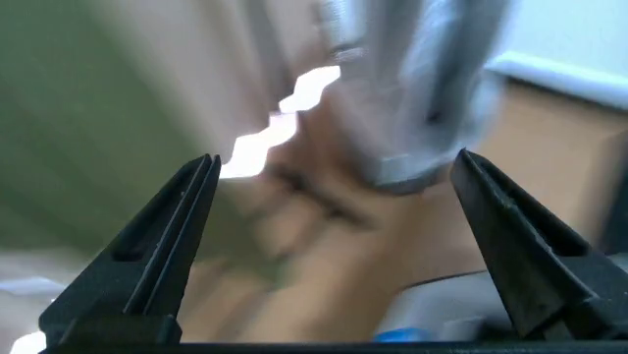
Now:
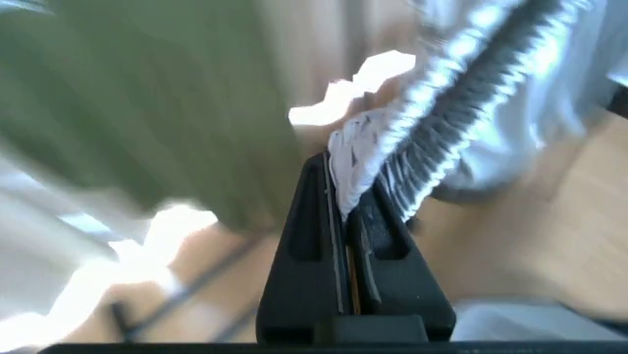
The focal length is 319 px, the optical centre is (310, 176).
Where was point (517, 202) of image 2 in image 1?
[450, 184]
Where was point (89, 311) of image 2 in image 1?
out of view
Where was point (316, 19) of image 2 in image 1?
[231, 53]
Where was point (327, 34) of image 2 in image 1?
[245, 65]
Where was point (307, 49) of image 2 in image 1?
[228, 82]
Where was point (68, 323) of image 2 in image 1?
out of view
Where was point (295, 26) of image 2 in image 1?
[212, 63]
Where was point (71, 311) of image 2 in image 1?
out of view
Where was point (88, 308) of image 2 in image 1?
out of view
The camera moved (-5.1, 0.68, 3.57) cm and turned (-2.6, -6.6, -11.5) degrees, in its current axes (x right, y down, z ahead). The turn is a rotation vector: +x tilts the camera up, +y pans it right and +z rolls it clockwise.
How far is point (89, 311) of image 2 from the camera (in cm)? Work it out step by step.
Match in image 1: out of view, so can't triangulate
Depth by eye ≈ 83.8 cm
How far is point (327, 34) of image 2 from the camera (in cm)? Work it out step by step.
Match in image 1: (245, 65)
Lens distortion: small
Without the rotation = (245, 65) rotated by (2.6, 6.6, 11.5) degrees = (306, 43)
Parallax in x = 306 - 327 = -21 px
Pixels from centre = 306 - 310 = -4 px
Depth = (focal length * move right - pixels from centre * move ahead) / parallax = (319 * (-5.1) - (-4) * 3.57) / (-21) = (-1626.9 - (-14.28)) / (-21) = -1612.62 / (-21) = 76.8 cm
